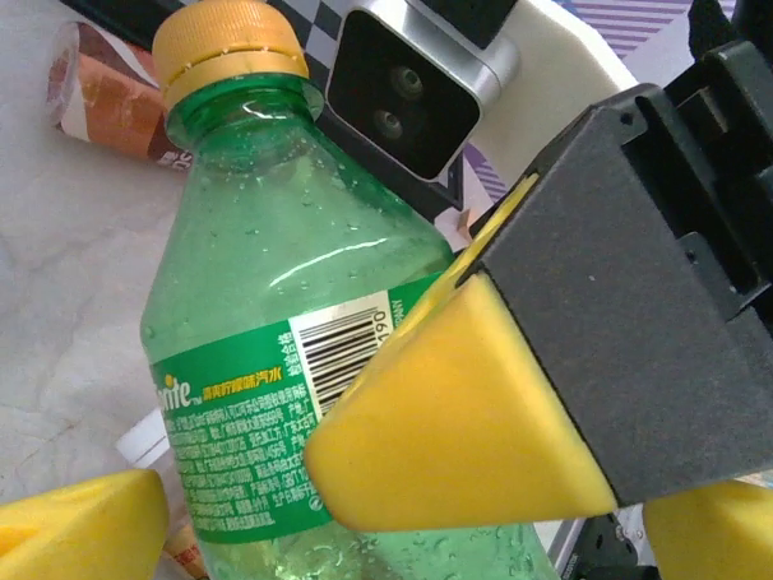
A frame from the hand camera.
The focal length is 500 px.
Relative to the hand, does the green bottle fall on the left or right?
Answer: Left
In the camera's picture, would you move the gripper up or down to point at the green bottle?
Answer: Up
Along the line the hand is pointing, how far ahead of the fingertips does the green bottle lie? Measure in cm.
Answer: 0.8 cm
